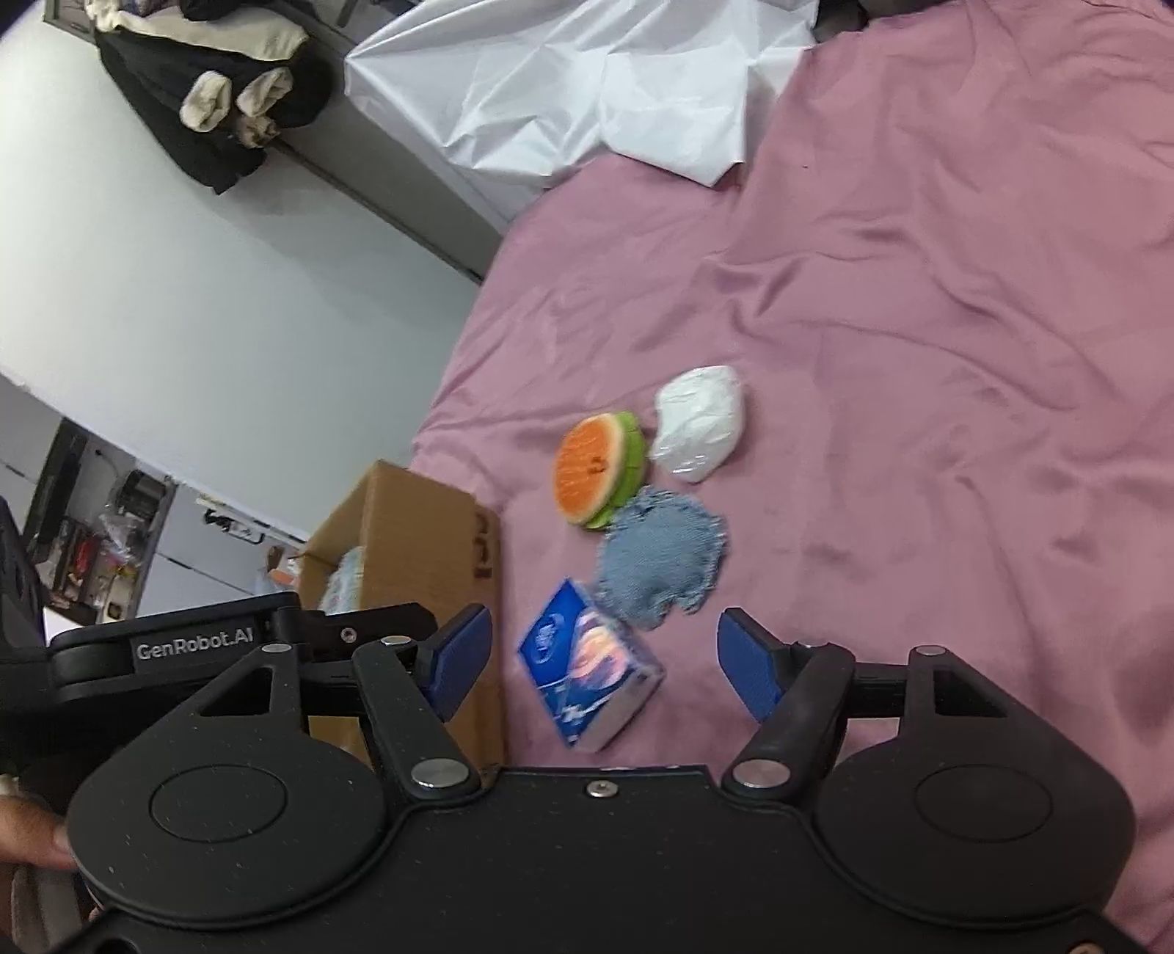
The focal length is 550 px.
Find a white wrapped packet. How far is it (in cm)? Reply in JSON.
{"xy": [698, 422], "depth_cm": 22.8}
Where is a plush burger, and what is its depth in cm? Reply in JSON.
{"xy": [599, 470], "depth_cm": 26.5}
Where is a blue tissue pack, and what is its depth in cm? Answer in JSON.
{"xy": [591, 668], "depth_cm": 22.4}
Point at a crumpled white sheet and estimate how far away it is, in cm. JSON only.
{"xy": [587, 80], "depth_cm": 53.3}
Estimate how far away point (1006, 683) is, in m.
0.115
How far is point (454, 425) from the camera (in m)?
0.483
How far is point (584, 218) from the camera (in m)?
0.472
